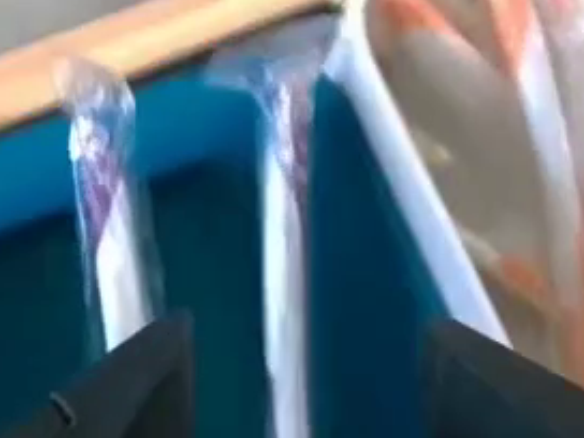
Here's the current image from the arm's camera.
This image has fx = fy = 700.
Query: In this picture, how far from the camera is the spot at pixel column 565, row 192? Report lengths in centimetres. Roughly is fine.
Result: 15cm
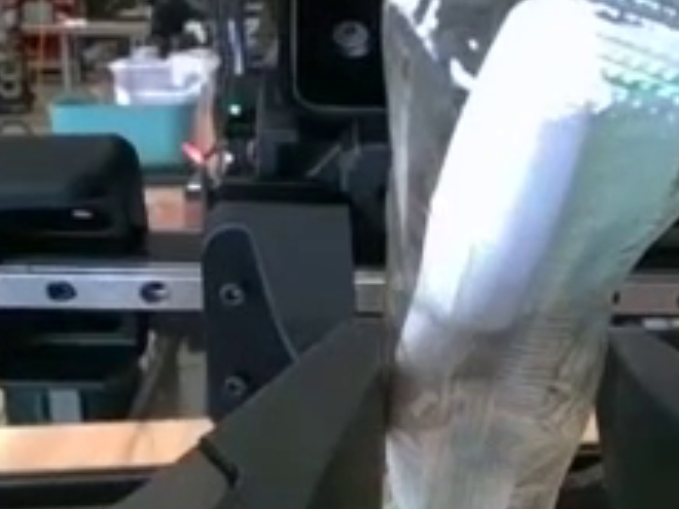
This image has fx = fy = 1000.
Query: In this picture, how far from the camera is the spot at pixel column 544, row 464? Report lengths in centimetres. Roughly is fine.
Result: 12cm
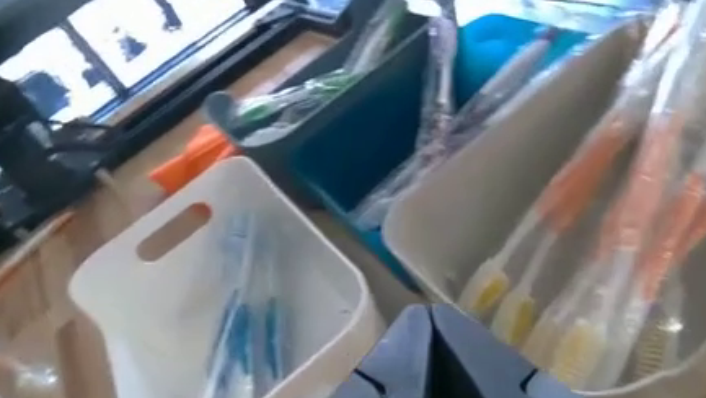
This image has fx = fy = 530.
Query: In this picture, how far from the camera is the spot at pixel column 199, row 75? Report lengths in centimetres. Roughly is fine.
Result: 71cm
